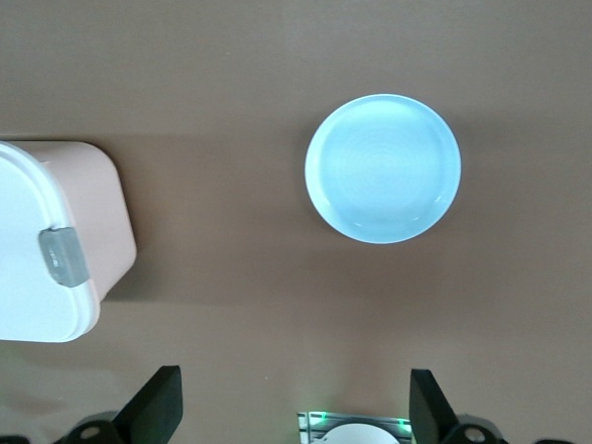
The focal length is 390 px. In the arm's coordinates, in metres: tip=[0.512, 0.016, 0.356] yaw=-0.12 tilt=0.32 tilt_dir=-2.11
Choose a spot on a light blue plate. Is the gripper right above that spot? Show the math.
Light blue plate: at (384, 165)
Spot straight below the gripper: (351, 172)
Offset right in the image ~ 0.042 m
Offset up in the image ~ 0.009 m
Image right, in the arm's axes = (cos(yaw), sin(yaw)) = (cos(-0.12), sin(-0.12)) = (0.993, -0.120)
Image up, in the arm's axes = (-sin(yaw), cos(yaw)) = (0.120, 0.993)
Move = offset right * image right + offset up * image up = 0.042 * (0.993, -0.120) + 0.009 * (0.120, 0.993) = (0.043, 0.004) m
Goal = tip + move = (0.512, 0.016) + (0.043, 0.004) = (0.555, 0.020) m
Distance to move = sqrt(0.043**2 + 0.004**2) = 0.043 m
Lined up (within 0.02 m)? 0.043 >= 0.02, so no
